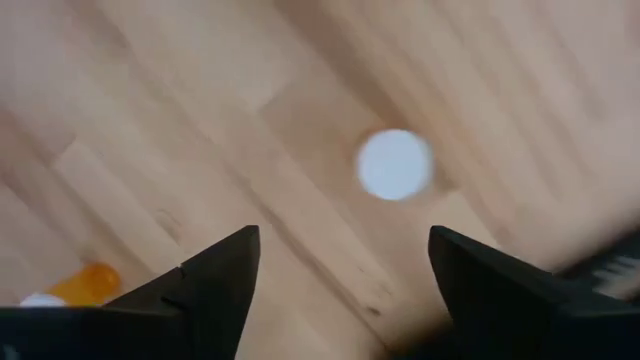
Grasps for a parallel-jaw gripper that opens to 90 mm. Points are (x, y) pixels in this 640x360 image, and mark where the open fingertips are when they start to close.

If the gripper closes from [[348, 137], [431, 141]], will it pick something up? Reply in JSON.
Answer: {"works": true}

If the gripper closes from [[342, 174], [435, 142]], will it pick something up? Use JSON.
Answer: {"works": true}

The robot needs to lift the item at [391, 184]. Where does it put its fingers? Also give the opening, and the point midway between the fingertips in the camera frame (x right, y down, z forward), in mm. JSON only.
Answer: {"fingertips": [[350, 185], [428, 129]], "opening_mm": 66, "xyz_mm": [50, -17, 230]}

